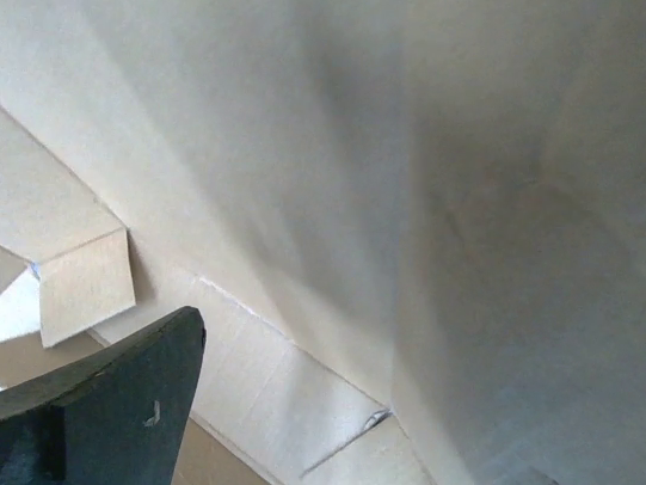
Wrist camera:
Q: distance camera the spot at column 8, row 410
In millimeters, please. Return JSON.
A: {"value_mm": 77}
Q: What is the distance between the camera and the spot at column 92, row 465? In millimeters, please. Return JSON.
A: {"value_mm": 87}
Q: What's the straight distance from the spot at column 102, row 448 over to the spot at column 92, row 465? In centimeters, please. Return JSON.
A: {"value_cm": 0.4}
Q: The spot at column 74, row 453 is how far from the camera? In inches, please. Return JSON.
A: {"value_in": 3.2}
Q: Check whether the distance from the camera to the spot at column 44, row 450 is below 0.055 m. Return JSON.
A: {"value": false}
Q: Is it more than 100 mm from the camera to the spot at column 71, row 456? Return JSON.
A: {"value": false}
